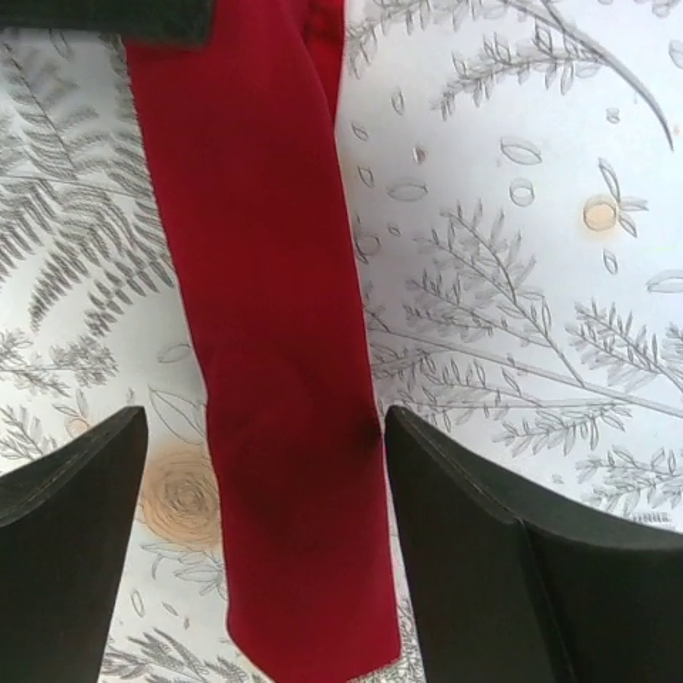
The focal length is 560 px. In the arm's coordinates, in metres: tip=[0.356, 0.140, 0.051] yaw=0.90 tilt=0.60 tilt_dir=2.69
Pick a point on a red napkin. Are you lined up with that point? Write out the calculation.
Red napkin: pixel (235, 113)
Spot straight below the gripper: (266, 415)
Gap right in the image: about -0.008 m
Gap up in the image: about 0.077 m
Image right, in the arm's axes = (cos(yaw), sin(yaw)) = (cos(0.90), sin(0.90)) = (0.622, 0.783)
Image up, in the arm's axes = (-sin(yaw), cos(yaw)) = (-0.783, 0.622)
Move = gap right * image right + gap up * image up = -0.008 * (0.622, 0.783) + 0.077 * (-0.783, 0.622) = (-0.065, 0.042) m
New position = tip + move = (0.356, 0.140) + (-0.065, 0.042) = (0.291, 0.182) m
Distance to move = sqrt((-0.065)^2 + 0.042^2) = 0.077 m
Lined up (within 0.02 m)? 0.077 >= 0.02, so no
